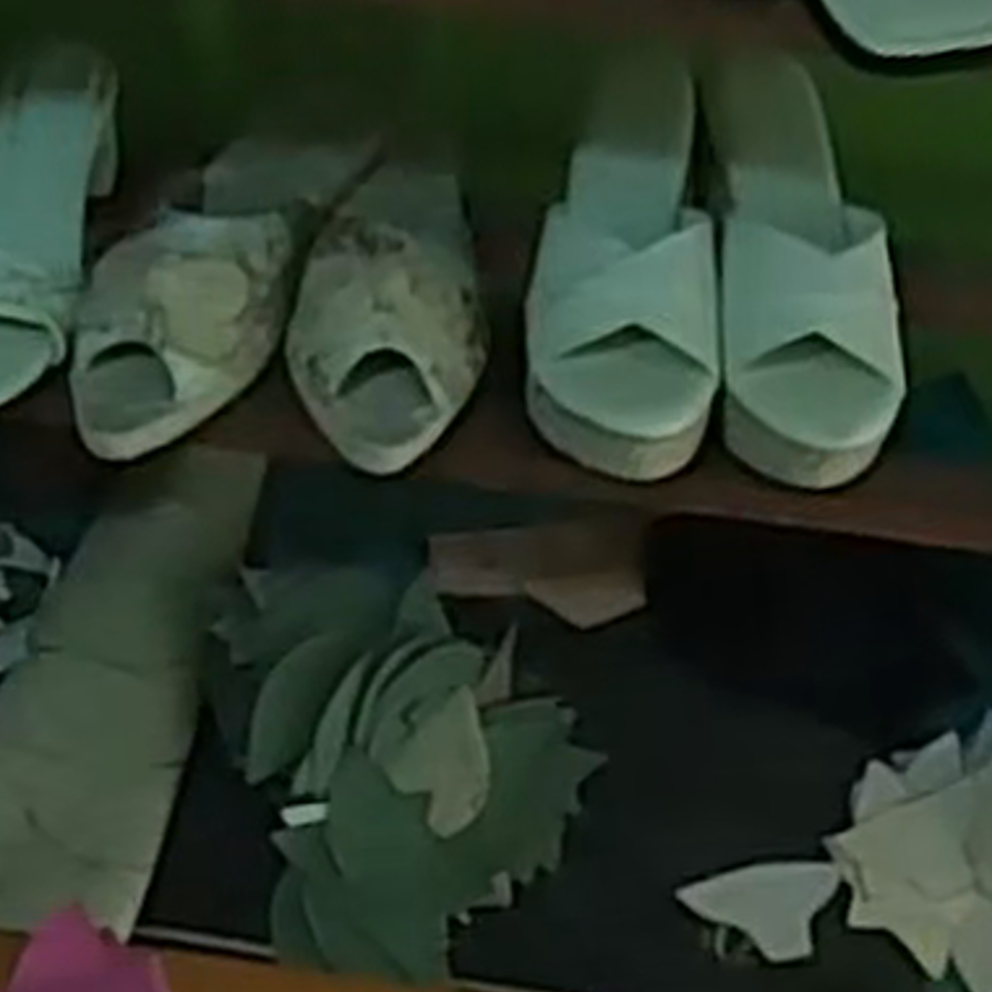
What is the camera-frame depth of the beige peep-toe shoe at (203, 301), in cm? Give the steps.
Opposite edges: (269, 137), (107, 463)
Physical size across the line of sight ≈ 17.2 cm
Size in the image = √((269 - 107)² + (463 - 137)²) = 364 px
Focal length ≈ 1980 px
Distance = focal length × physical size / size in the image = 1980 × 17.2 / 364 = 93.6 cm
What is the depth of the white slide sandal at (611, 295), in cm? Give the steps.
Opposite edges: (628, 58), (628, 483)
Physical size across the line of sight ≈ 19.4 cm
Size in the image = 483 - 58 = 425 px
Distance = focal length × physical size / size in the image = 1980 × 19.4 / 425 = 90.4 cm
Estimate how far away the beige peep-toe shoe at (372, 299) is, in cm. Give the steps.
Opposite edges: (382, 161), (382, 479)
Physical size across the line of sight ≈ 14.9 cm
Size in the image = 479 - 161 = 318 px
Distance = focal length × physical size / size in the image = 1980 × 14.9 / 318 = 92.8 cm
